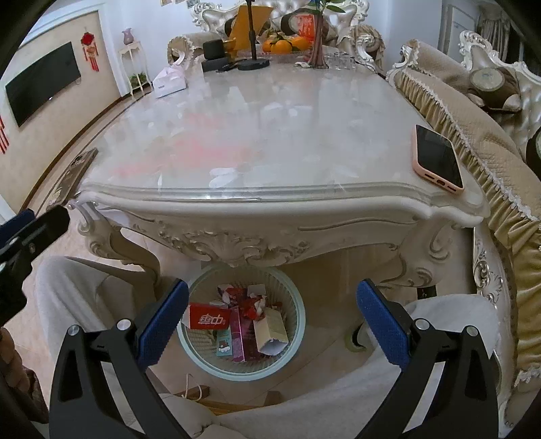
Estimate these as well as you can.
- the pink-cased phone at <438, 158> z distance from camera: 7.6 inches
- measured depth of the lamp stand at <253, 60>: 20.7 inches
- the trash at <236, 324> z-depth: 15.3 inches
- straight-line distance the round pale green basket at <297, 337> to point <123, 189>: 14.0 inches
- point <336, 171> depth value: 7.8 inches
- additional distance the white tissue box at <169, 82> beyond the worktop at <270, 135>: 6.5 inches
